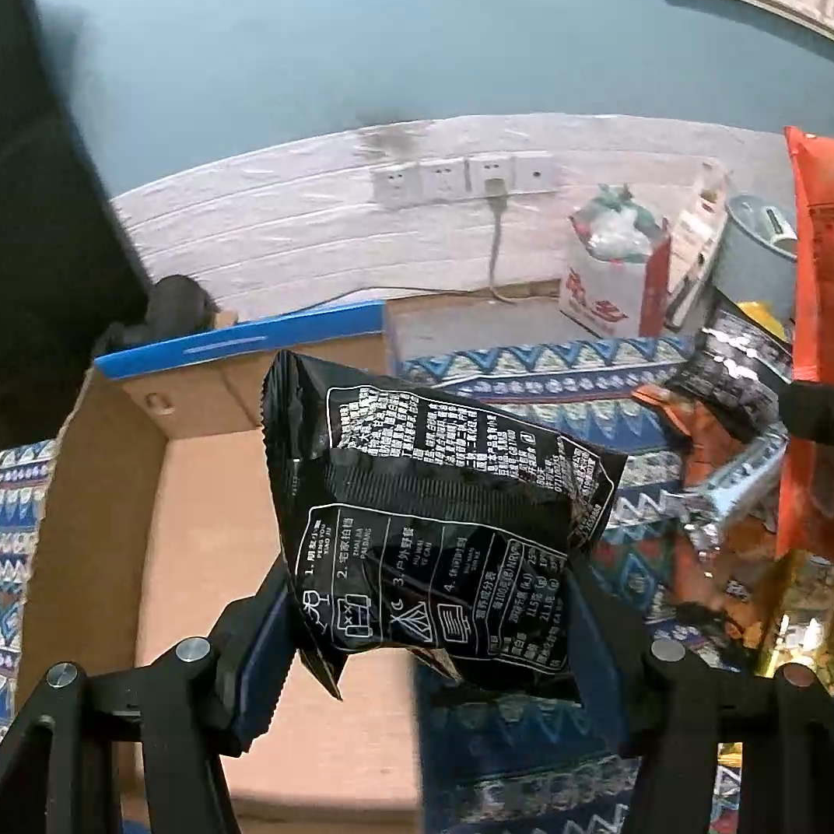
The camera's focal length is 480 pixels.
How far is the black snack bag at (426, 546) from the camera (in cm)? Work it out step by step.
Actual span ≈ 6.5 cm
Opposite edges: (276, 513), (563, 576)
Apparent span = √((563 − 276)² + (576 − 513)²) = 294 px
Distance = focal length × actual span / apparent span = 480 × 6.5 / 294 = 10.6 cm
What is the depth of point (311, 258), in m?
0.886
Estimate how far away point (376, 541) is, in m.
0.097
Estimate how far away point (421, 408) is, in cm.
11.6
